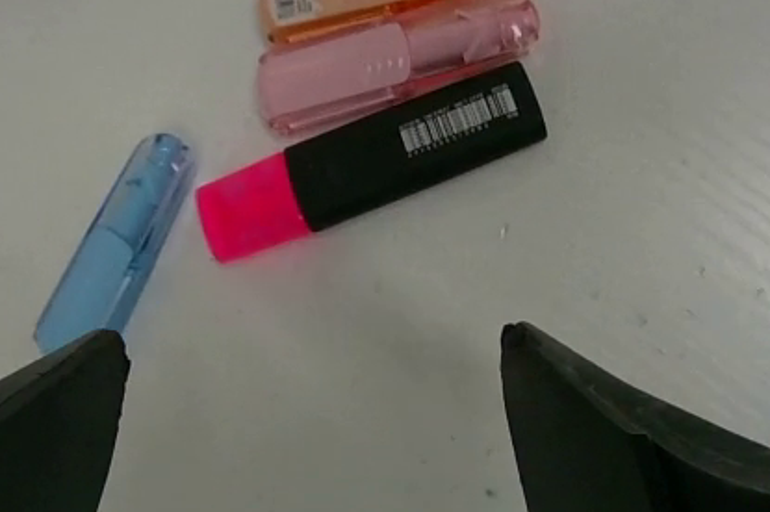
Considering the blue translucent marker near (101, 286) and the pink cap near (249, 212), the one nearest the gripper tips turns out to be the pink cap.
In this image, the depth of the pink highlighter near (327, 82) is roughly 22 centimeters.
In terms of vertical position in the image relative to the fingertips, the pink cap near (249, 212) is further up.
